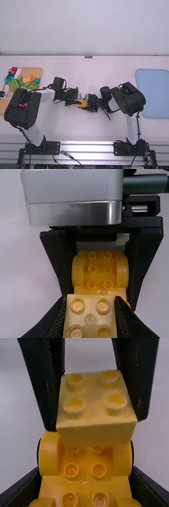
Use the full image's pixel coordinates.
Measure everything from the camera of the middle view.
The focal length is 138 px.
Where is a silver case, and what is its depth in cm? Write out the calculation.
Location: (74, 211)
Opposite edges: (24, 197), (122, 197)
Span in the image = 122 − 24 = 98 px
Physical span ≈ 4.4 cm
Distance from the camera = focal length × physical span / span in the image = 138 × 4.4 / 98 = 6.2 cm
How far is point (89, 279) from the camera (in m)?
0.124
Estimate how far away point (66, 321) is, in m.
0.084
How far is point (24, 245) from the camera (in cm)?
19.4
